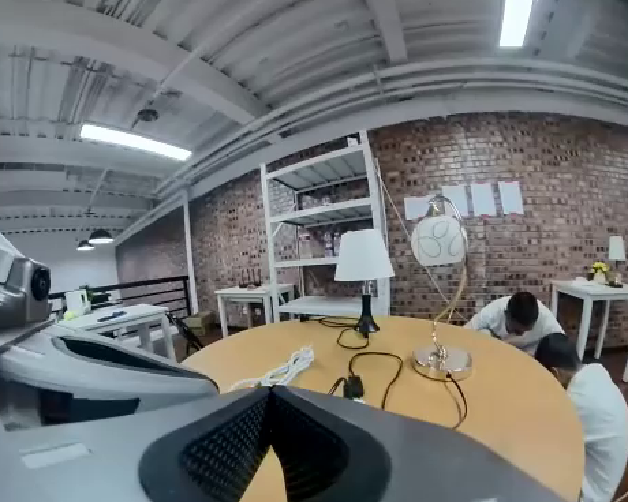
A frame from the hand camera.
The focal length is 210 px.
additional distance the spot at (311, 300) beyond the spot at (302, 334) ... 1.37 meters
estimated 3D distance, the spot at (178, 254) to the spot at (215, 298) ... 1.29 meters
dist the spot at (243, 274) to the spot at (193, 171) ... 1.79 meters
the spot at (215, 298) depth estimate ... 3.02 meters
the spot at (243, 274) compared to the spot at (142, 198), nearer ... The spot at (243, 274)
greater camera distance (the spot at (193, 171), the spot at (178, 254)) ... The spot at (178, 254)
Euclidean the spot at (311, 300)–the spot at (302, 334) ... 1.39 meters
